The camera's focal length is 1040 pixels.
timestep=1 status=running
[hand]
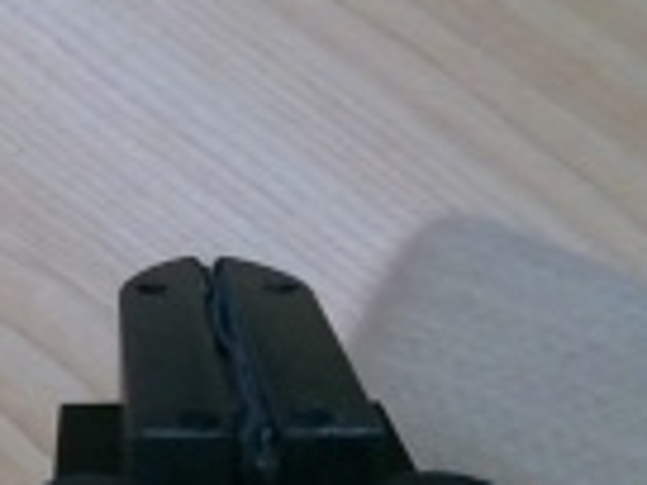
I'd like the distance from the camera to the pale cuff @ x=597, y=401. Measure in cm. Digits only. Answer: 19.7
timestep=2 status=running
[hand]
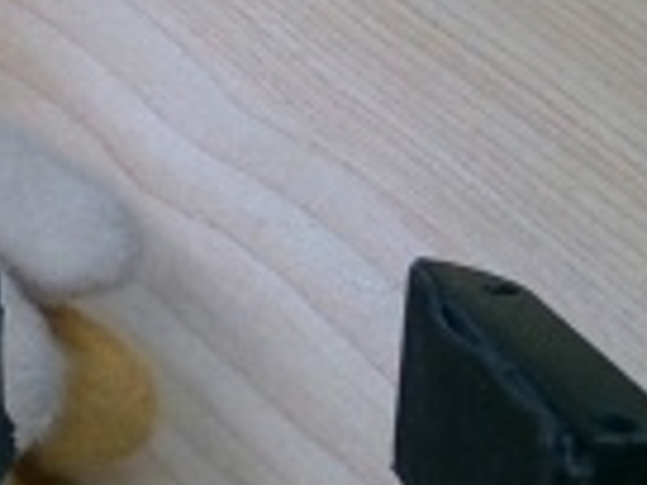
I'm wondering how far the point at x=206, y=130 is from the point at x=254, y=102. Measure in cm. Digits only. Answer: 1.2
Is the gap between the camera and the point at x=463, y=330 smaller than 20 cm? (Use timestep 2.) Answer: Yes.
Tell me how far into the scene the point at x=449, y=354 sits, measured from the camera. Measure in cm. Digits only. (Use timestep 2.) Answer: 9.3
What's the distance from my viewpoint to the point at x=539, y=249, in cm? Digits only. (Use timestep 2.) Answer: 20.3
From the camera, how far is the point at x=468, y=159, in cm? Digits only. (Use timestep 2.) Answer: 21.1
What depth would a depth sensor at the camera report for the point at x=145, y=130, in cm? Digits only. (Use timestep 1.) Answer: 20.7
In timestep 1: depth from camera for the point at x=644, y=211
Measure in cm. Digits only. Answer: 21.5
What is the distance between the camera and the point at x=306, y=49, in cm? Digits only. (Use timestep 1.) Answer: 22.0
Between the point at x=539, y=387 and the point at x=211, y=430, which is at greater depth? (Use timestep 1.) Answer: point at x=539, y=387
